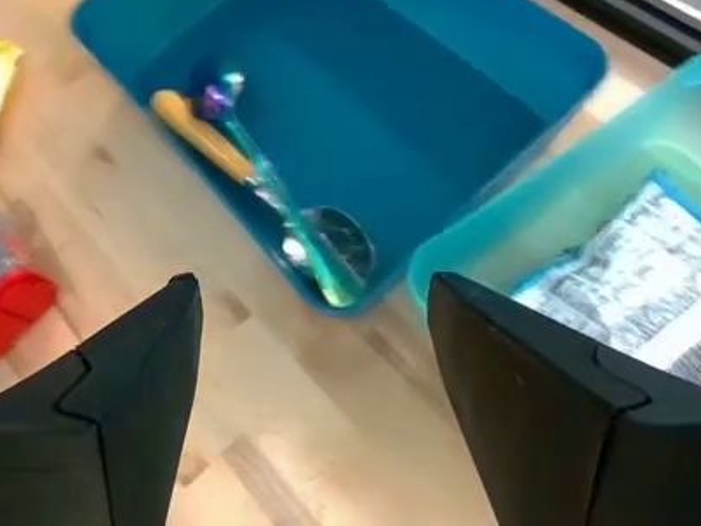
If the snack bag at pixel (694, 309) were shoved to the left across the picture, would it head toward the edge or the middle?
The middle.
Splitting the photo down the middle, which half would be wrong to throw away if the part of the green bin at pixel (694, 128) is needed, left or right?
Right.
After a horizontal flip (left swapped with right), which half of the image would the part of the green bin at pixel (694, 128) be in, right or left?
Left.
